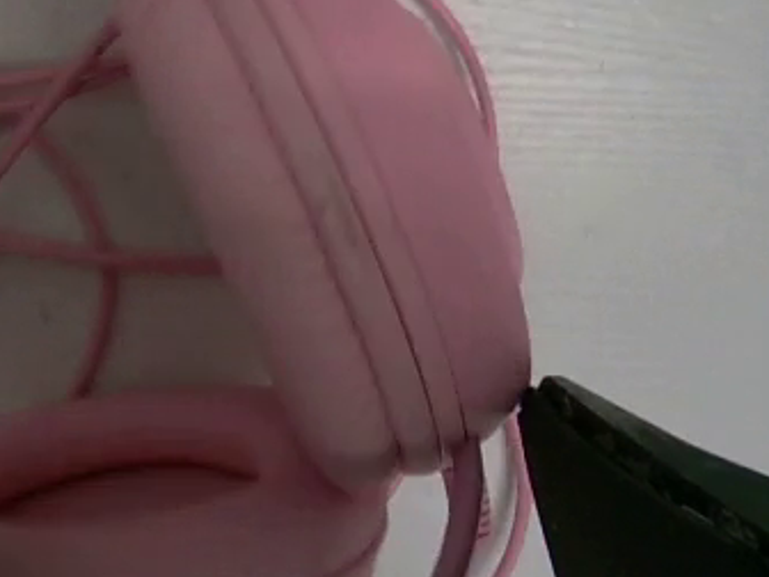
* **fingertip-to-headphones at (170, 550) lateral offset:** left: 1.4 cm
